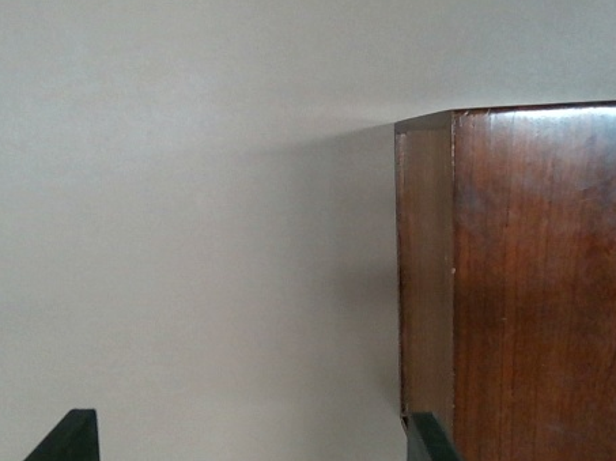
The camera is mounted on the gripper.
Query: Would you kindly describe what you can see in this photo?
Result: A glossy, reddish-brown object with a wood-like grain and straight edges stands on the right, running out of the frame. The rest of the view is mostly a plain, pale greyish-beige surface with a soft shadow beside the object. Two dark tips poke in along the bottom edge.
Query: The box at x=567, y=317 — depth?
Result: about 39.5cm
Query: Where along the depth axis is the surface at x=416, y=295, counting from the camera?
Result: about 51.7cm
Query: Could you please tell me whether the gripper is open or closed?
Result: The gripper is open, with its two dark fingertips spread well apart.
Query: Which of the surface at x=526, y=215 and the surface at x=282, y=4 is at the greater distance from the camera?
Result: the surface at x=282, y=4
